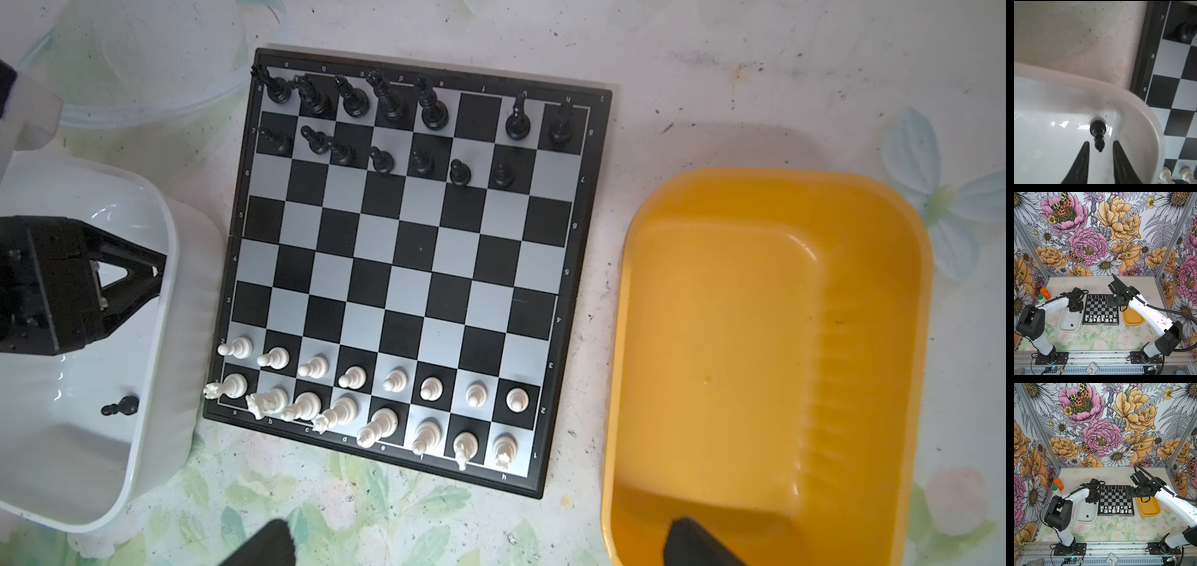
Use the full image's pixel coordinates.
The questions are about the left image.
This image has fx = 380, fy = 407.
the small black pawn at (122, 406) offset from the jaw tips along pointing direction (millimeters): 203
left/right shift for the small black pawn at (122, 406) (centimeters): left 30
